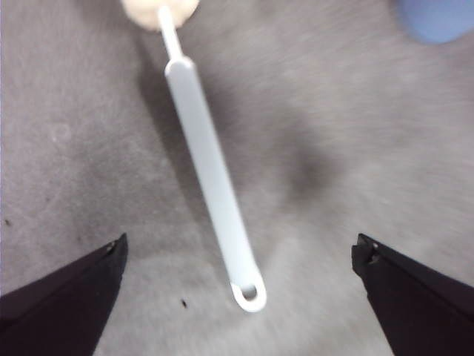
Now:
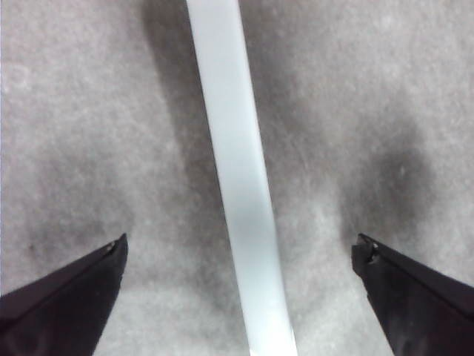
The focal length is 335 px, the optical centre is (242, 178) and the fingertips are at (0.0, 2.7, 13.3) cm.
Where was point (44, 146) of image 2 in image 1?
[82, 172]
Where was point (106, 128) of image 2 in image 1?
[122, 156]
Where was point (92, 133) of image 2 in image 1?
[113, 160]
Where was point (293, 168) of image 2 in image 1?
[245, 166]
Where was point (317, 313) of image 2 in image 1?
[273, 256]
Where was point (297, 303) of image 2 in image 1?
[259, 251]
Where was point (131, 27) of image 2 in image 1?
[132, 93]
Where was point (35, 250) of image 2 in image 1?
[81, 240]
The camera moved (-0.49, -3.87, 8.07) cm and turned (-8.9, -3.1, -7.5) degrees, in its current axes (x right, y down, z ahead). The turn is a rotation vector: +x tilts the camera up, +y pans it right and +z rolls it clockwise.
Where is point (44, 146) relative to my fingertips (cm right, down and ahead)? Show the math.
Same point in image 1: (82, 172)
Lens distortion: small
Corrected for the turn = (82, 172) rotated by (8.9, 3.1, 7.5) degrees = (106, 101)
Shift in x = 106 - 44 = 62 px
Pixels from centre = 106 - 242 = -136 px
Depth = (focal length * move right - pixels from centre * move ahead) / shift = (335 * (-0.49) - (-136) * 8.07) / 62 = (-164.15 - (-1097.52)) / 62 = 933.37 / 62 = 15.1 cm
Right of the camera = (x - centre x) * depth / focal length = (44 - 242) * 15.1 / 335 = -8.9 cm
Down from the camera = (y - centre y) * depth / focal length = (146 - 178) * 15.1 / 335 = -1.4 cm
From the fingertips = (right, down, depth) - fingertips = (-8.9, -1.4, 15.1) - (0.0, 2.7, 13.3) = (-8.9, -4.1, 1.8) cm
Between the fingers? no
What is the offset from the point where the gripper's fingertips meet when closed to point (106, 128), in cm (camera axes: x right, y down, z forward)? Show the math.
Same point in image 1: (122, 156)
Lens distortion: small
Corrected for the turn = (122, 156) rotated by (8.9, 3.1, 7.5) degrees = (147, 89)
Shift in x = 147 - 106 = 41 px
Pixels from centre = 147 - 242 = -95 px
Depth = (focal length * move right - pixels from centre * move ahead) / shift = (335 * (-0.49) - (-95) * 8.07) / 41 = (-164.15 - (-766.65)) / 41 = 602.5 / 41 = 14.7 cm
Right of the camera = (x - centre x) * depth / focal length = (106 - 242) * 14.7 / 335 = -6.0 cm
Down from the camera = (y - centre y) * depth / focal length = (128 - 178) * 14.7 / 335 = -2.2 cm
From the fingertips = (right, down, depth) - fingertips = (-6.0, -2.2, 14.7) - (0.0, 2.7, 13.3) = (-6.0, -4.9, 1.4) cm
Between the fingers? no
